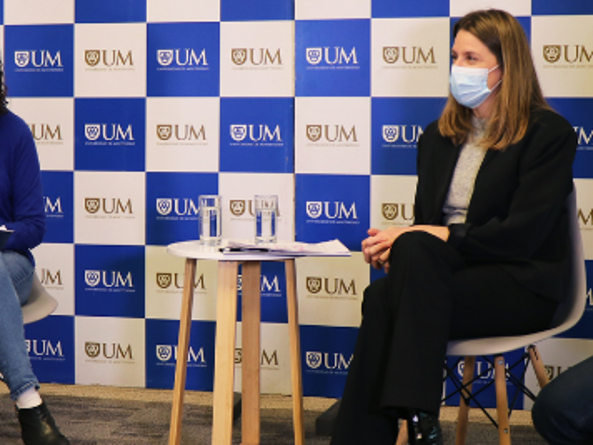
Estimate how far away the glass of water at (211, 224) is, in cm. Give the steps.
Edge pixels: (209, 194), (211, 247)
Actual size ≈ 14.9 cm
Size in the image = sqrt((211 - 209)^2 + (247 - 194)^2) = 53 px
Focal length ≈ 1060 px
Distance from the camera = focal length * actual size / size in the image = 1060 * 14.9 / 53 = 298.0 cm
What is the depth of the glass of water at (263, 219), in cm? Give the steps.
Edge pixels: (265, 194), (265, 244)
Actual size ≈ 13.7 cm
Size in the image = 244 - 194 = 50 px
Distance from the camera = focal length * actual size / size in the image = 1060 * 13.7 / 50 = 290.4 cm
